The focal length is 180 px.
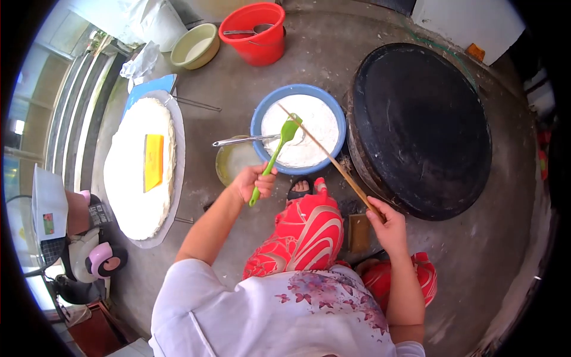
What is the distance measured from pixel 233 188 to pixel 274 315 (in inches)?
11.84

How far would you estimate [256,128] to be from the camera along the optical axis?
26.95 inches

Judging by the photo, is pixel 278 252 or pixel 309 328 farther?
pixel 278 252

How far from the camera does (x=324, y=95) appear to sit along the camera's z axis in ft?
2.06

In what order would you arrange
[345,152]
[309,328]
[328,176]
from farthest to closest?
[328,176], [345,152], [309,328]

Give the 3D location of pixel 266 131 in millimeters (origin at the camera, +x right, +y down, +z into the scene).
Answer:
(-71, -147, 709)

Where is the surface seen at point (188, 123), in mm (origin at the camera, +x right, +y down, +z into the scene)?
(-524, -245, 879)

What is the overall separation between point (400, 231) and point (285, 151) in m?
0.49

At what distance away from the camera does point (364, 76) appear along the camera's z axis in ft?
1.49

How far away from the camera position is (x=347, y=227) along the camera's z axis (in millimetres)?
692

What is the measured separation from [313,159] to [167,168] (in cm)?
49.0

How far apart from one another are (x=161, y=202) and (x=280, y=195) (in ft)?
1.53

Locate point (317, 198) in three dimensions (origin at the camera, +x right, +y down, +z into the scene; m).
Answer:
(0.064, 0.058, 0.351)

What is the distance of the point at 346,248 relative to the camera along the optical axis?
67.5 centimetres

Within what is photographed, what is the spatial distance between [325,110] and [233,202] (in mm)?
491

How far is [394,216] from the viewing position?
304mm

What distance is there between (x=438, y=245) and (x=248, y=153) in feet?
3.44

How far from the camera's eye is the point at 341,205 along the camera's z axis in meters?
0.67

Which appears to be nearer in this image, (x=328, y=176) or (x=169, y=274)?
(x=169, y=274)

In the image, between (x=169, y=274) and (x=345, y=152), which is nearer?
(x=169, y=274)

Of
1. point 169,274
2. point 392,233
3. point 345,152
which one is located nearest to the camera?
point 169,274

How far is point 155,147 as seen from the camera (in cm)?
44.5

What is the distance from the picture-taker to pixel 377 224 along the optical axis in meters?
0.33
